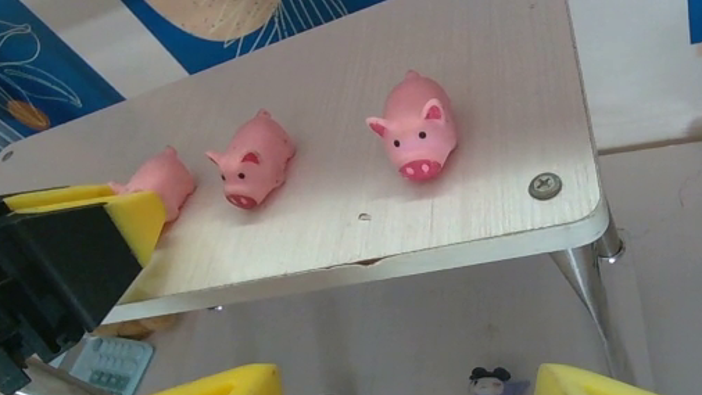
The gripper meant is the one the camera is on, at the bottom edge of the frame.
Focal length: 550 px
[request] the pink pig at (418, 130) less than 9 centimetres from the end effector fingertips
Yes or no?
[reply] No
